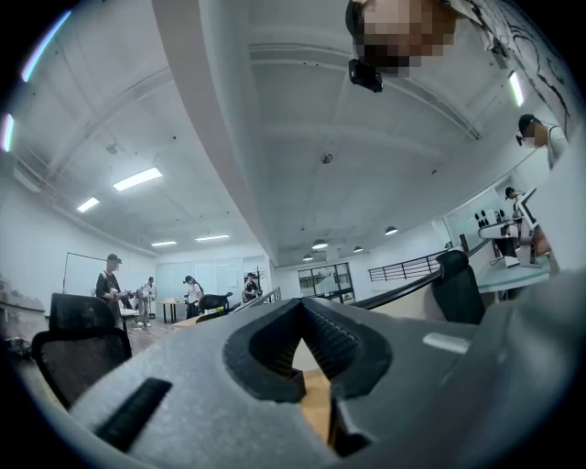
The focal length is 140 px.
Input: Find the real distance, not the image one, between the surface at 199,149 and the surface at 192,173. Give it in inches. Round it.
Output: approx. 29 inches
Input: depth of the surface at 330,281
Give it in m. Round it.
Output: approx. 7.31 metres
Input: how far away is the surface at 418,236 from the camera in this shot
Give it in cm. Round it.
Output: approx. 480 centimetres
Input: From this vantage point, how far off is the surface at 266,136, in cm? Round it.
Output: approx. 217 centimetres
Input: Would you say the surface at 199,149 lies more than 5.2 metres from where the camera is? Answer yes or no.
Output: no
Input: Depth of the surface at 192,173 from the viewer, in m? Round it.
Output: approx. 2.58 metres
